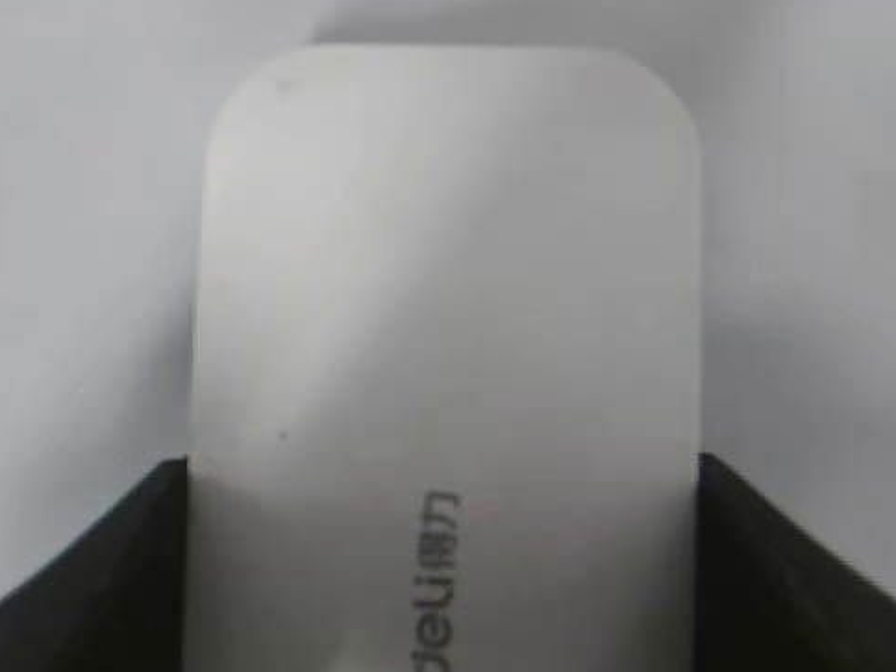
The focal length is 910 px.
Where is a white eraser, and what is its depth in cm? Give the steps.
Pixel: (448, 373)
Opposite edges: (192, 423), (699, 436)
Apparent span = sqrt((699 - 192)^2 + (436 - 423)^2) = 507 px
Physical span ≈ 5.8 cm
Distance from the camera = focal length * physical span / apparent span = 910 * 5.8 / 507 = 10.4 cm
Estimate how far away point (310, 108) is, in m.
0.108
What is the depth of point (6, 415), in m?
0.138
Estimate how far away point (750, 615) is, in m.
0.092
